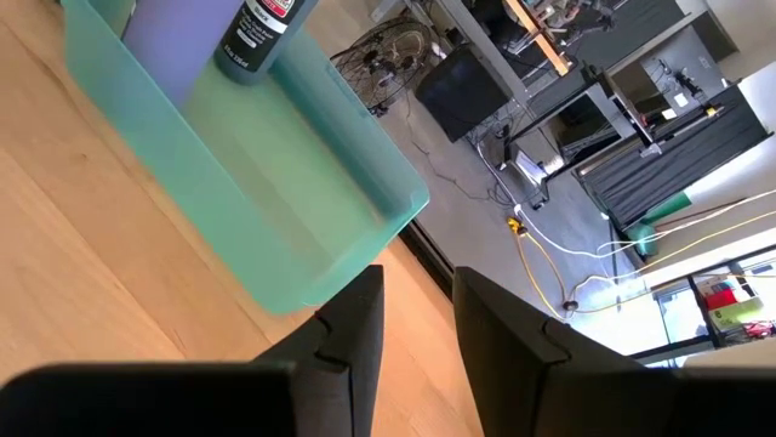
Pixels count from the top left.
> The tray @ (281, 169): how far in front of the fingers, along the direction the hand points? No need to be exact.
25 centimetres
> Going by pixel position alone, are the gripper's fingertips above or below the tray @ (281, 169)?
Below
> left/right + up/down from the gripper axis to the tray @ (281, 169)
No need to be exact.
Left 11 centimetres; down 3 centimetres
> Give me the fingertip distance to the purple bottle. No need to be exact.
22 centimetres
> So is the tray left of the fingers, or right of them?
Left
